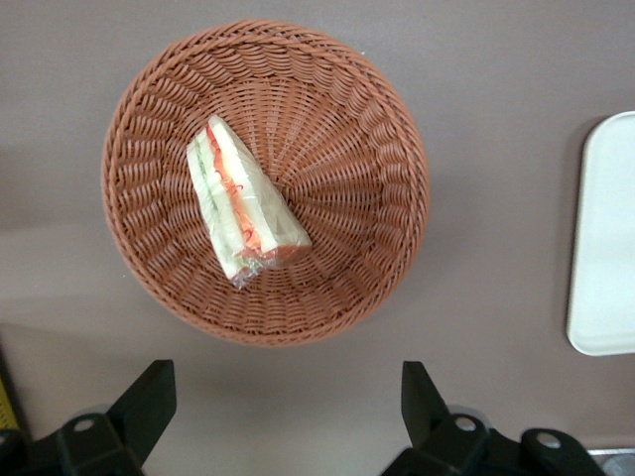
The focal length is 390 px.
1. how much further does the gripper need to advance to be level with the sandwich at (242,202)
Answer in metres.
The gripper's remaining advance to be level with the sandwich at (242,202) is 0.144m.
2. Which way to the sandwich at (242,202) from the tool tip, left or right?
To reach the sandwich at (242,202), the hand has to go left.
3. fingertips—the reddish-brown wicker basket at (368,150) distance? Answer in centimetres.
The distance from the fingertips to the reddish-brown wicker basket at (368,150) is 25.8cm.
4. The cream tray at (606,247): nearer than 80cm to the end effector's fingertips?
Yes.
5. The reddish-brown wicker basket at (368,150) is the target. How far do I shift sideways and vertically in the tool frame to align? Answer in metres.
The sideways and vertical offset from the gripper's axis to the reddish-brown wicker basket at (368,150) is 0.060m right and 0.106m up.
